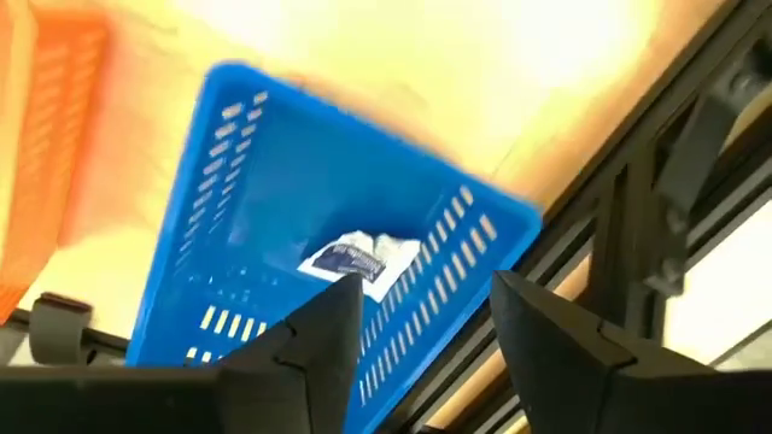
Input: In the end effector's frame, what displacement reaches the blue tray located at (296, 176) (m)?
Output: 0.05 m to the left, 0.01 m up and 0.08 m forward, gripper frame.
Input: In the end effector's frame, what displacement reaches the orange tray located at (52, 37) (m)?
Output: 0.10 m to the left, 0.06 m up and 0.02 m forward, gripper frame.
